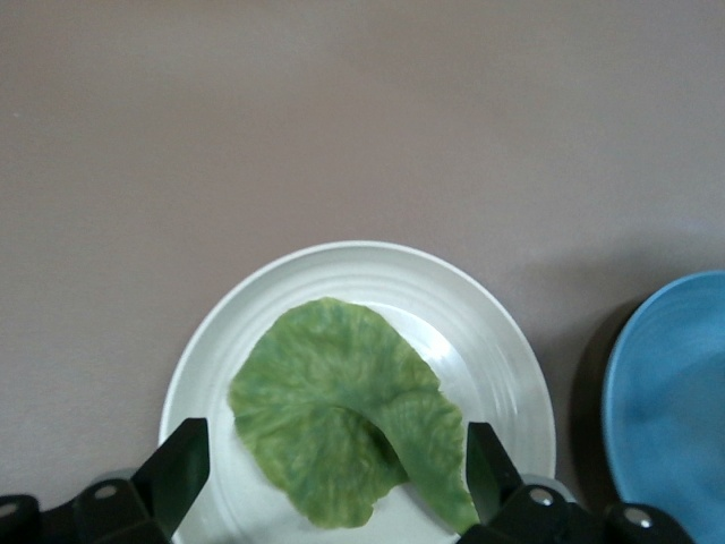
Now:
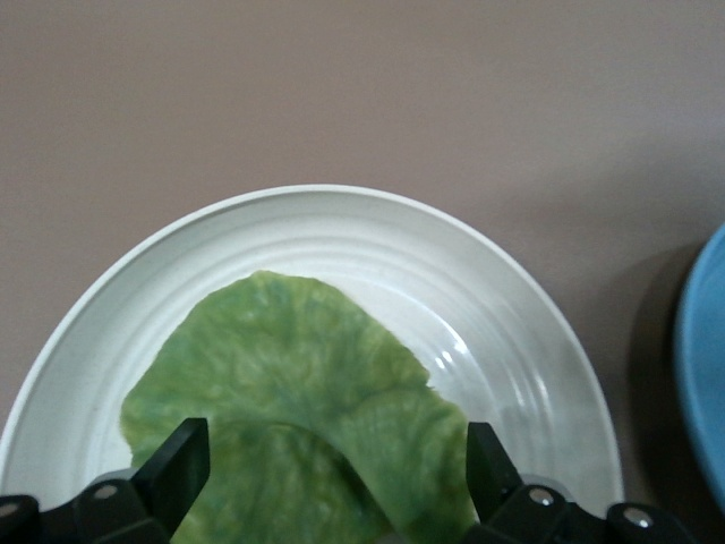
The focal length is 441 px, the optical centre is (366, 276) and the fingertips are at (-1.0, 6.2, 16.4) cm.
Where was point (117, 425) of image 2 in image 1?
[225, 397]
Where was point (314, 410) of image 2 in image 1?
[363, 400]
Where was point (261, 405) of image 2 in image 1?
[326, 393]
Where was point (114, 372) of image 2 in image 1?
[224, 361]
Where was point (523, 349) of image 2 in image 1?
[503, 370]
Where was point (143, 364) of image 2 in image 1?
[242, 356]
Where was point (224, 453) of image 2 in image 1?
[299, 423]
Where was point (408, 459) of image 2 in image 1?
[423, 437]
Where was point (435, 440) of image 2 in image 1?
[441, 426]
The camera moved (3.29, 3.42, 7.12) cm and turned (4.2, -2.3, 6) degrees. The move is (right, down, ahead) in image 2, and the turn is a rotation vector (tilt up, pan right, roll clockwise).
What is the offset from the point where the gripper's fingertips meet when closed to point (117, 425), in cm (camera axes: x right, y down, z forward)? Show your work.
Same point in image 1: (225, 397)
Lens distortion: small
With the camera's turn undone = (225, 397) rotated by (-4.2, 2.3, -6) degrees = (256, 444)
Disparity in x = 256 - 117 = 139 px
Pixels from centre = 256 - 366 = -110 px
Depth = (focal length * move right - pixels from centre * move ahead) / disparity = (441 * 3.29 - (-110) * 7.12) / 139 = (1450.89 - (-783.2)) / 139 = 2234.09 / 139 = 16.1 cm
Right of the camera = (x - centre x) * depth / focal length = (117 - 366) * 16.1 / 441 = -9.1 cm
Down from the camera = (y - centre y) * depth / focal length = (425 - 276) * 16.1 / 441 = 5.4 cm
Offset = (right, down, depth) - fingertips = (-9.1, 5.4, 16.1) - (-1.0, 6.2, 16.4) = (-8.1, -0.8, -0.3) cm
Between the fingers? no
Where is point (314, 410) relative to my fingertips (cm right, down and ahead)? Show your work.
Same point in image 1: (363, 400)
Lens distortion: small
With the camera's turn undone = (363, 400) rotated by (-4.2, 2.3, -6) degrees = (396, 434)
Disparity in x = 396 - 314 = 82 px
Pixels from centre = 396 - 366 = 30 px
Depth = (focal length * move right - pixels from centre * move ahead) / disparity = (441 * 3.29 - 30 * 7.12) / 82 = (1450.89 - 213.6) / 82 = 1237.29 / 82 = 15.1 cm
Right of the camera = (x - centre x) * depth / focal length = (314 - 366) * 15.1 / 441 = -1.8 cm
Down from the camera = (y - centre y) * depth / focal length = (410 - 276) * 15.1 / 441 = 4.6 cm
Offset = (right, down, depth) - fingertips = (-1.8, 4.6, 15.1) - (-1.0, 6.2, 16.4) = (-0.8, -1.6, -1.3) cm
Between the fingers? maybe
